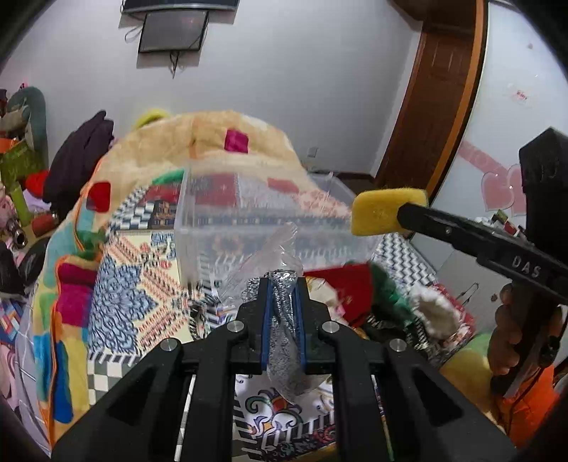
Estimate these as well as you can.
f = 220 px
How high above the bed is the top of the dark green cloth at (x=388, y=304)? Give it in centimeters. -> 8.0 cm
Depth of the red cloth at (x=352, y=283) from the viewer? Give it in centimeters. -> 17.8 cm
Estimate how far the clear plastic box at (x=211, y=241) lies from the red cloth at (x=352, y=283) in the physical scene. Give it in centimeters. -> 12.8 cm
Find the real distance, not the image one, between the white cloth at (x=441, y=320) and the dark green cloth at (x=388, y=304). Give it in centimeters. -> 12.5 cm
